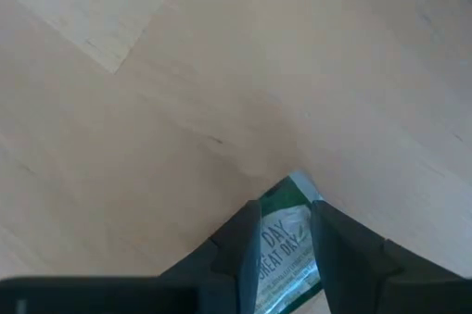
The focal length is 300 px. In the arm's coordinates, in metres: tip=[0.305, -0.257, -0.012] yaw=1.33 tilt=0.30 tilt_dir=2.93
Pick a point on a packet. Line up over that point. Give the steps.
Packet: pixel (282, 255)
Going straight down, the gripper lands at: (280, 216)
Error right in the picture ≈ 0.001 m
Error up in the picture ≈ -0.011 m
Picture right, in the arm's axes = (cos(yaw), sin(yaw)) = (cos(1.33), sin(1.33)) = (0.238, 0.971)
Picture up, in the arm's axes = (-sin(yaw), cos(yaw)) = (-0.971, 0.238)
Move = error right × picture right + error up × picture up = 0.001 × (0.238, 0.971) + (-0.011) × (-0.971, 0.238) = (0.011, -0.002) m
Target = tip + move = (0.305, -0.257) + (0.011, -0.002) = (0.316, -0.259) m
Distance to move = √(0.011² + (-0.002)²) = 0.011 m
Already lined up (within 0.02 m)? 0.011 < 0.02, so yes
